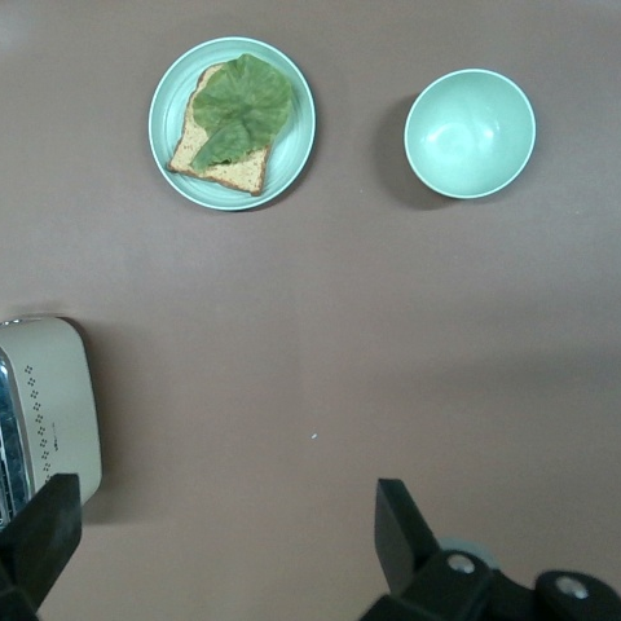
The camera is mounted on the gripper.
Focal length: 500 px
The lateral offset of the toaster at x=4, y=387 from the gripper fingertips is 24.0 centimetres left.
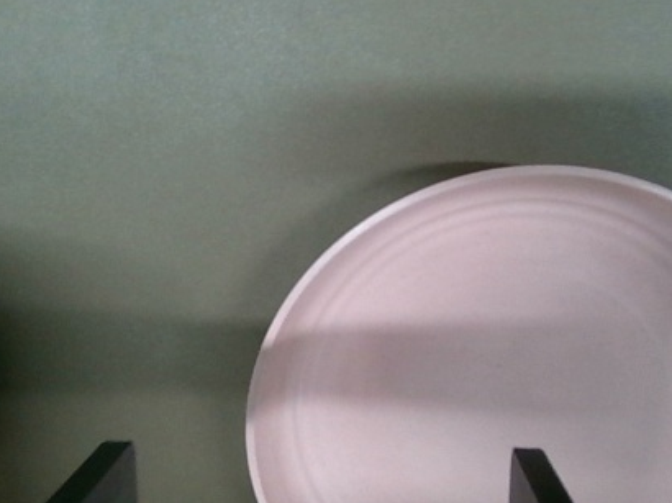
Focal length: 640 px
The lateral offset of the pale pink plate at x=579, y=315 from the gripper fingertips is 8.9 centimetres right.
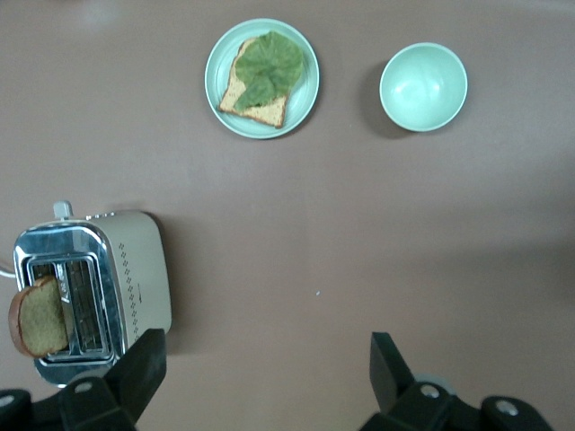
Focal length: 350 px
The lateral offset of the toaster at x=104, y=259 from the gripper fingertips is 25.4 centimetres left.
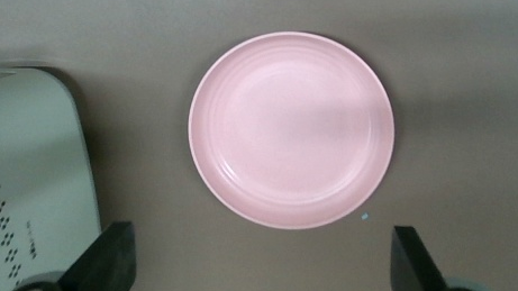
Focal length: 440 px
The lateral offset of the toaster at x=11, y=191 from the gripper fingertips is 20.4 centimetres left.
